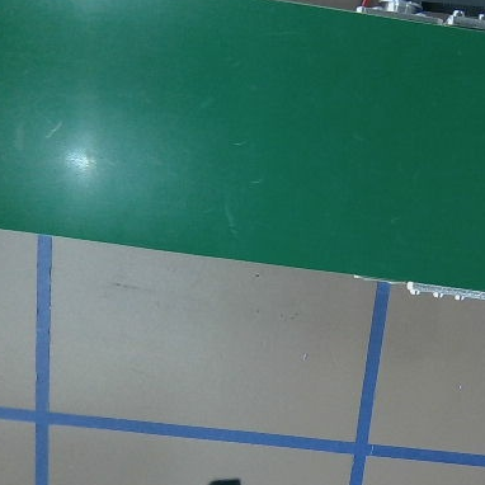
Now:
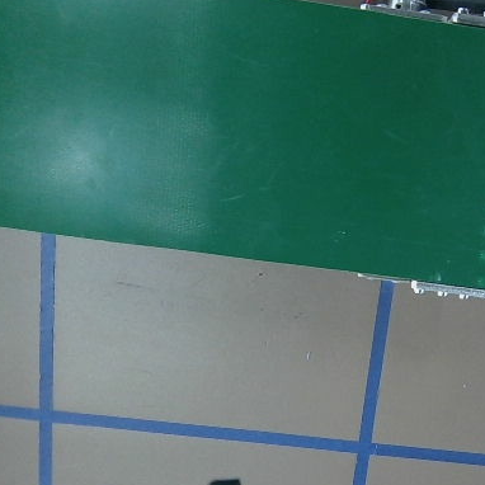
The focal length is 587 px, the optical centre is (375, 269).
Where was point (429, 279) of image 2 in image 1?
[425, 280]
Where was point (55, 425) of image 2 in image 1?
[51, 427]
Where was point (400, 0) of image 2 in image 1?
[396, 3]
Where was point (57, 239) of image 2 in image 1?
[54, 240]
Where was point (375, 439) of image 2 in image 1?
[371, 440]
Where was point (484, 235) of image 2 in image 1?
[480, 236]
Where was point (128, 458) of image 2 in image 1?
[125, 460]
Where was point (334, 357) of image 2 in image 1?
[331, 358]
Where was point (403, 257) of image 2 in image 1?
[399, 258]
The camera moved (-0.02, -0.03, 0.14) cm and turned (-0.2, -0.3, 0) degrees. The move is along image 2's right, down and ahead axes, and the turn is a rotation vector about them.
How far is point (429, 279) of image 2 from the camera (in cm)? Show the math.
Same point in image 1: (425, 280)
Lens distortion: small
Corrected for the turn = (425, 280) rotated by (0.2, 0.3, 0) degrees = (428, 278)
Disparity in x = 428 - 429 = -1 px, too small to triangulate
Estimated depth ~ 36.2 cm
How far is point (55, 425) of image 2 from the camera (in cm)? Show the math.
Same point in image 1: (51, 427)
Lens distortion: small
Corrected for the turn = (51, 427) rotated by (0.2, 0.3, 0) degrees = (55, 424)
Disparity in y = 424 - 425 = -1 px, too small to triangulate
Estimated depth ~ 44.9 cm
